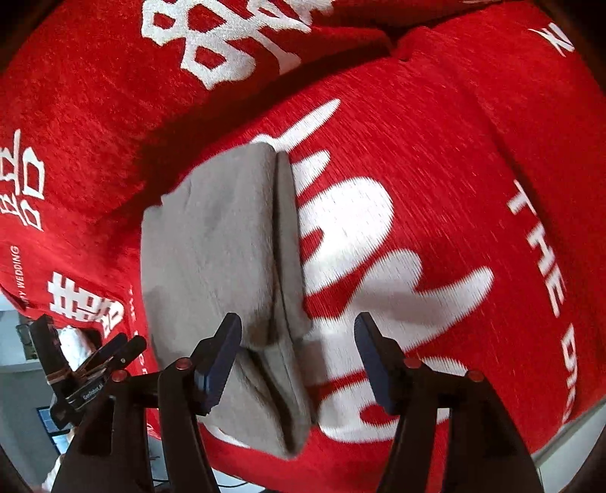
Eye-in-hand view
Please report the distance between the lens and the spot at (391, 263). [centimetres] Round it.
15 cm.
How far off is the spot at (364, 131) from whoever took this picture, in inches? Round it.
7 in.
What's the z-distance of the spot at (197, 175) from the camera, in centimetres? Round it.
23 cm.
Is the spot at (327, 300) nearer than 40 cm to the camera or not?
Yes.
